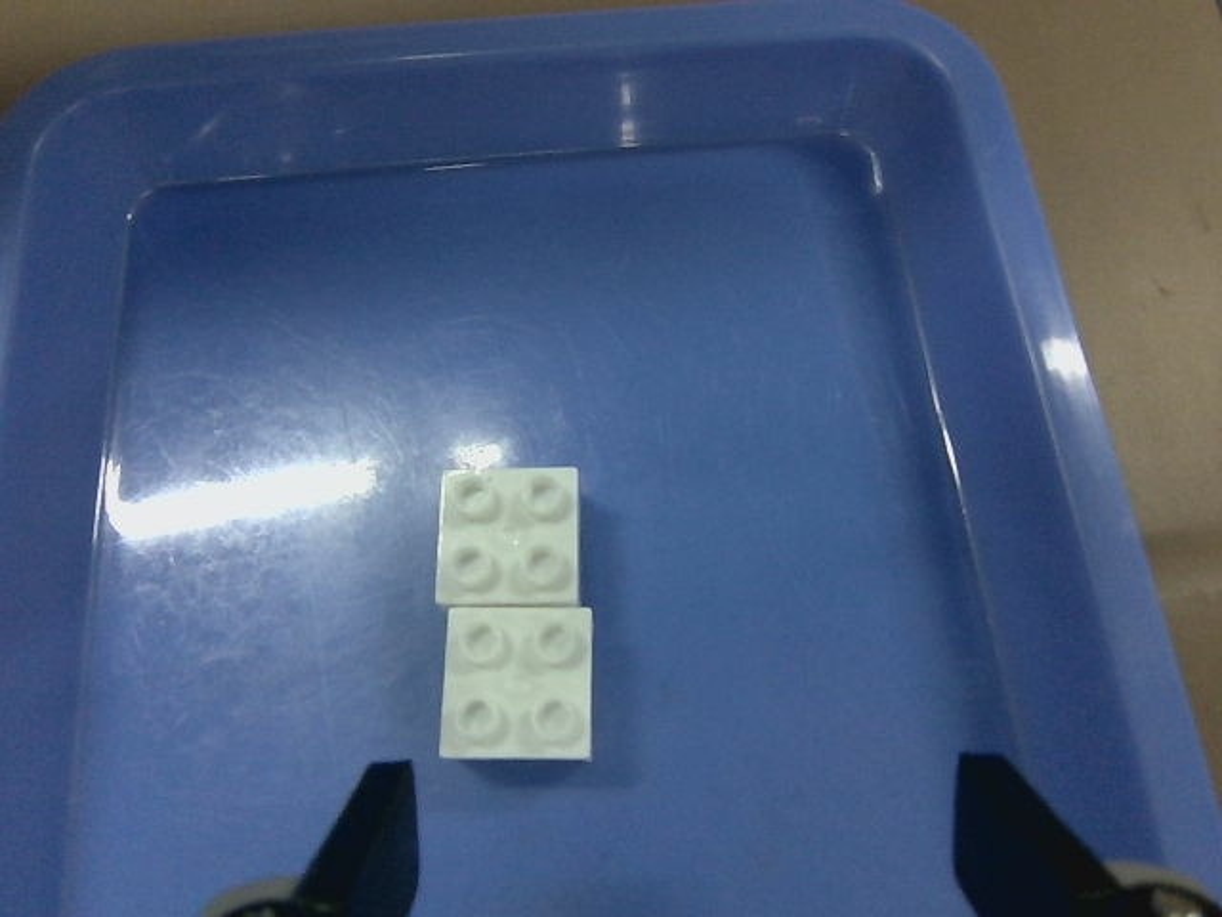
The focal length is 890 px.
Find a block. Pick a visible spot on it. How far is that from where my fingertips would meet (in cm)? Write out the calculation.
Where the fingertips would meet: at (680, 778), depth ~ 16.0 cm
Block: at (516, 692), depth ~ 19.0 cm
Ahead = object depth - fingertip depth = 19.0 - 16.0 = 3.0 cm
Right of the fingertips ~ -3.3 cm
Down from the fingertips ~ -0.8 cm
Straight-line distance = sqrt(ahead**2 + right**2 + down**2) = sqrt(3.0**2 + (-3.3)**2 + (-0.8)**2) = 4.5 cm
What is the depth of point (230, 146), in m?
0.247
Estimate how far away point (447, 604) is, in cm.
19.7
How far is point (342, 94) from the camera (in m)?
0.239
